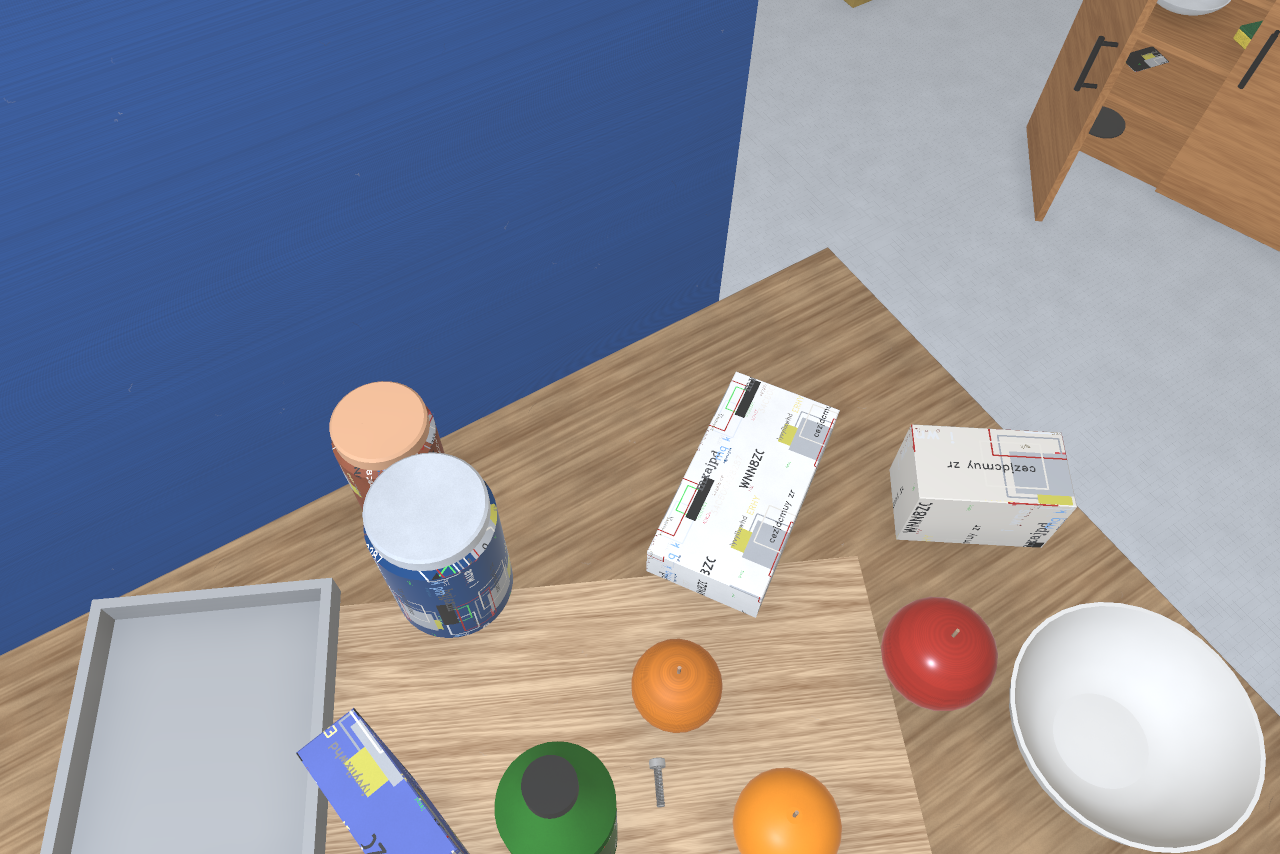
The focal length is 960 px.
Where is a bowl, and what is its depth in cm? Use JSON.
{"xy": [1136, 728], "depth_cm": 69.3}
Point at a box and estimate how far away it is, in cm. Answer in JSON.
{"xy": [742, 494], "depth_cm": 74.9}
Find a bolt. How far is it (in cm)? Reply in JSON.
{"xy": [658, 779], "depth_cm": 66.5}
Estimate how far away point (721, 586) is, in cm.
71.7
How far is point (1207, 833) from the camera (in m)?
0.614
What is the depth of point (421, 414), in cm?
69.0
